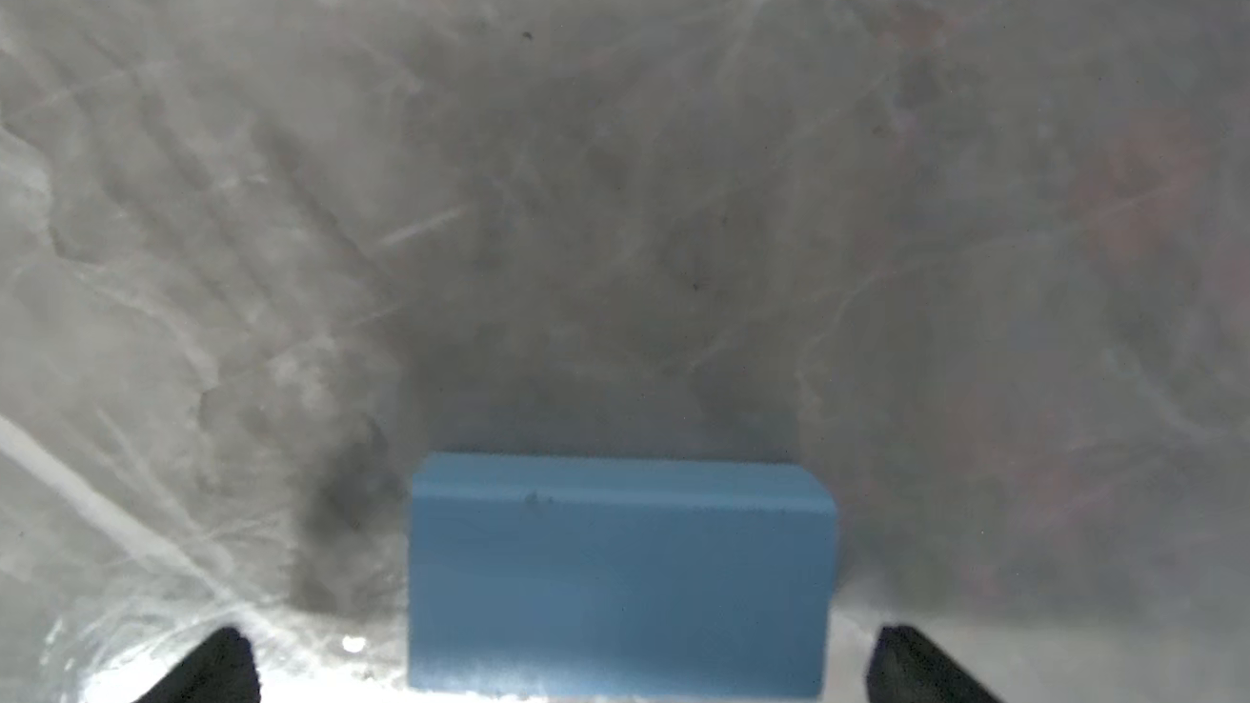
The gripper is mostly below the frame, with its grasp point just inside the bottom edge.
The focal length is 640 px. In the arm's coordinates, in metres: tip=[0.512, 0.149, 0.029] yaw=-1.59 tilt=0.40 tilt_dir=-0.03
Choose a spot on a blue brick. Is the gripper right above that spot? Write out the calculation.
Blue brick: at (618, 582)
Going straight down, the gripper lands at: (534, 671)
Error right in the image ≈ 0.012 m
Error up in the image ≈ 0.015 m
Image right, in the arm's axes = (cos(yaw), sin(yaw)) = (cos(-1.59), sin(-1.59)) = (-0.019, -1.000)
Image up, in the arm's axes = (-sin(yaw), cos(yaw)) = (1.000, -0.019)
Move = error right × image right + error up × image up = 0.012 × (-0.019, -1.000) + 0.015 × (1.000, -0.019) = (0.015, -0.012) m
Target = tip + move = (0.512, 0.149) + (0.015, -0.012) = (0.527, 0.137) m
Distance to move = √(0.015² + (-0.012)²) = 0.019 m
Lined up (within 0.02 m)? 0.019 < 0.02, so yes
